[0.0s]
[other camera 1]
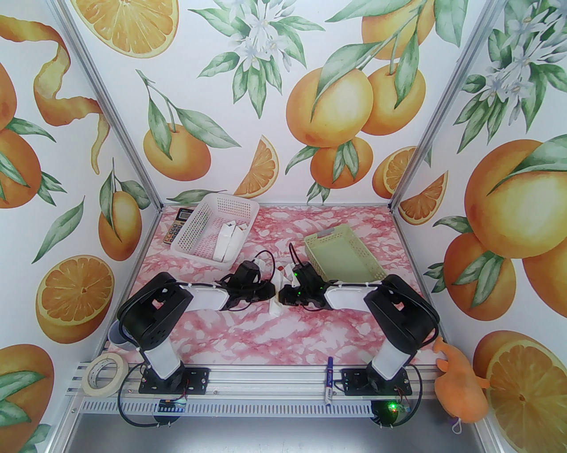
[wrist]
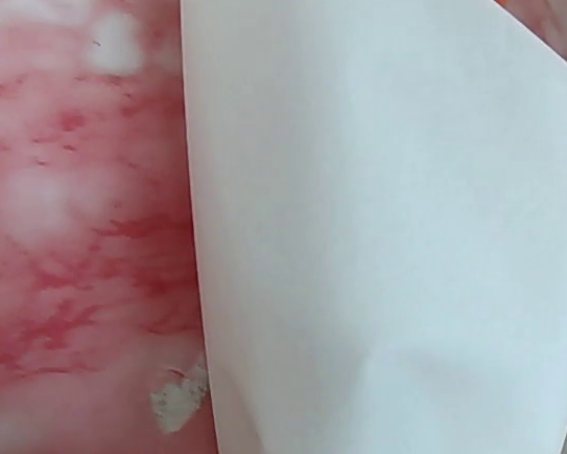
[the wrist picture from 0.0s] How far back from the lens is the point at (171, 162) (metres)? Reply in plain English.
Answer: From where the picture was taken, the point at (171, 162) is about 0.087 meters away.
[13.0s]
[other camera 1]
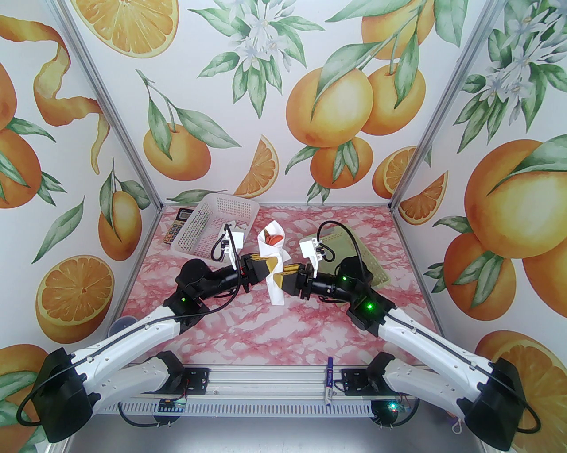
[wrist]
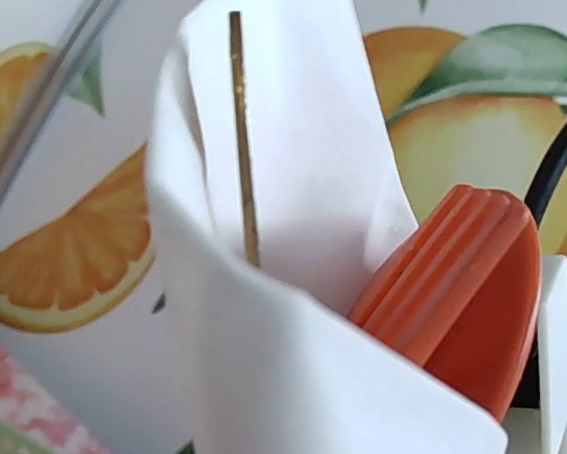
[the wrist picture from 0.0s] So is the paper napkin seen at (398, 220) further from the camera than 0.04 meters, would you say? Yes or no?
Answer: yes
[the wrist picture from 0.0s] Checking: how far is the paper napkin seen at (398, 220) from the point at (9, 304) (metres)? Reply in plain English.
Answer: The paper napkin seen at (398, 220) and the point at (9, 304) sit about 0.044 meters from each other.
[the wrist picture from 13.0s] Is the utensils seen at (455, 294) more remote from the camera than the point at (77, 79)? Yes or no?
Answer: no
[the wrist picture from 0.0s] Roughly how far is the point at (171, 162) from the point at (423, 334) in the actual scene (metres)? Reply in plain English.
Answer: Taking depth into account, the point at (171, 162) and the point at (423, 334) are 0.037 meters apart.
